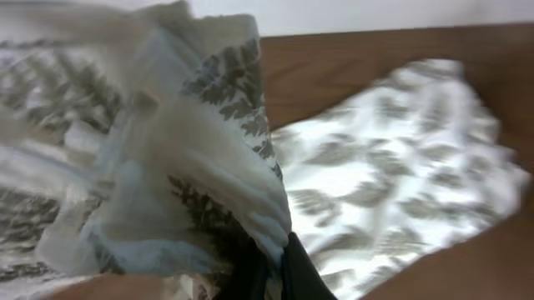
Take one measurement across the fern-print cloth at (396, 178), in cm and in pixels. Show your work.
True span ≈ 28.1 cm
Opposite edges: (353, 97), (435, 250)
Span in the image = √((435 − 353)² + (250 − 97)²) = 174 px
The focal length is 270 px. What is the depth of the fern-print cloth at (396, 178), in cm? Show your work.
Depth = focal length × true span / span in the image = 270 × 28.1 / 174 = 43.6 cm
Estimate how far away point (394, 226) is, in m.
0.415
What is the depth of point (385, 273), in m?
0.388
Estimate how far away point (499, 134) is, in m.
0.535
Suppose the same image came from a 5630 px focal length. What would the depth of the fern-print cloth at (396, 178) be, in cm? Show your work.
Depth = focal length × true span / span in the image = 5630 × 28.1 / 174 = 909.2 cm
